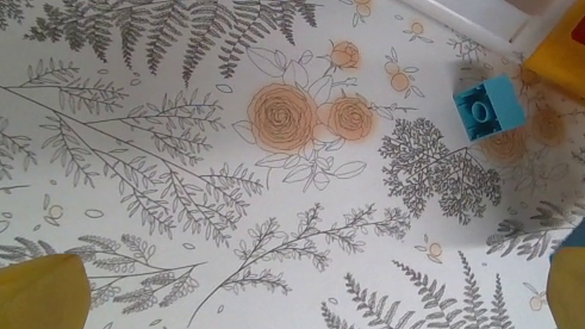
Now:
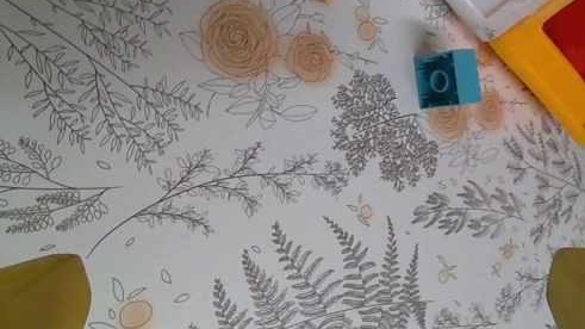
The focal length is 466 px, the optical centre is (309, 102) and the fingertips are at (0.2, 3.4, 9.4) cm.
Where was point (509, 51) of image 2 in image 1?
[546, 67]
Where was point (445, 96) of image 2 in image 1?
[489, 124]
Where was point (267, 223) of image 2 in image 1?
[339, 275]
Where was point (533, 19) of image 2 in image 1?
[558, 33]
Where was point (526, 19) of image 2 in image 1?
[551, 34]
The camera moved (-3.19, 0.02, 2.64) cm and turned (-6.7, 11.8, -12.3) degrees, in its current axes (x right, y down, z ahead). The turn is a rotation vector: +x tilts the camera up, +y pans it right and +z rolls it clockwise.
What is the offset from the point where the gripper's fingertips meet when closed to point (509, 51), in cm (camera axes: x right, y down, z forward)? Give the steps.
Match in image 1: (546, 67)
Lens distortion: small
Corrected for the turn = (546, 67) rotated by (6.7, -11.8, 12.3) degrees = (445, 55)
Parallax in x = 445 - 509 = -64 px
Pixels from centre = 445 - 309 = 136 px
Depth = (focal length * move right - pixels from centre * move ahead) / parallax = (466 * (-3.19) - 136 * 2.64) / (-64) = (-1486.54 - 359.04) / (-64) = -1845.58 / (-64) = 28.8 cm
Right of the camera = (x - centre x) * depth / focal length = (509 - 309) * 28.8 / 466 = 12.4 cm
Down from the camera = (y - centre y) * depth / focal length = (51 - 102) * 28.8 / 466 = -3.2 cm
Offset = (right, down, depth) - fingertips = (12.4, -3.2, 28.8) - (0.2, 3.4, 9.4) = (12.2, -6.6, 19.4) cm
Between the fingers? no
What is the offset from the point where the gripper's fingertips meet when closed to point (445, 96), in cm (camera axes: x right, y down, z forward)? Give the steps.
Match in image 1: (489, 124)
Lens distortion: small
Corrected for the turn = (489, 124) rotated by (6.7, -11.8, 12.3) degrees = (383, 96)
Parallax in x = 383 - 445 = -62 px
Pixels from centre = 383 - 309 = 74 px
Depth = (focal length * move right - pixels from centre * move ahead) / parallax = (466 * (-3.19) - 74 * 2.64) / (-62) = (-1486.54 - 195.36) / (-62) = -1681.9 / (-62) = 27.1 cm
Right of the camera = (x - centre x) * depth / focal length = (445 - 309) * 27.1 / 466 = 7.9 cm
Down from the camera = (y - centre y) * depth / focal length = (96 - 102) * 27.1 / 466 = -0.3 cm
Offset = (right, down, depth) - fingertips = (7.9, -0.3, 27.1) - (0.2, 3.4, 9.4) = (7.7, -3.7, 17.7) cm
Between the fingers? no
